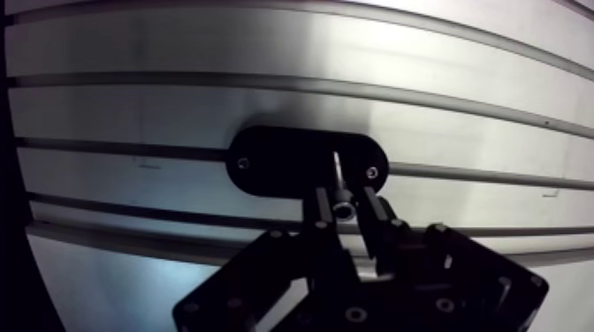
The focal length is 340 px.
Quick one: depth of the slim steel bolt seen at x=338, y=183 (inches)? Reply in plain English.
Relative to the camera, the slim steel bolt seen at x=338, y=183 sits at a depth of 7.4in.
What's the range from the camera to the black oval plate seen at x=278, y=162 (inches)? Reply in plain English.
In camera coordinates, the black oval plate seen at x=278, y=162 has a depth of 8.3in.
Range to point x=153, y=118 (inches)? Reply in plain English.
Relative to the camera, point x=153, y=118 sits at a depth of 8.3in.
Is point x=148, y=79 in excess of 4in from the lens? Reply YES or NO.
YES
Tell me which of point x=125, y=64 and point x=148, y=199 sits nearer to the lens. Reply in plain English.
Comparing point x=125, y=64 with point x=148, y=199, the nearer to the camera is point x=125, y=64.
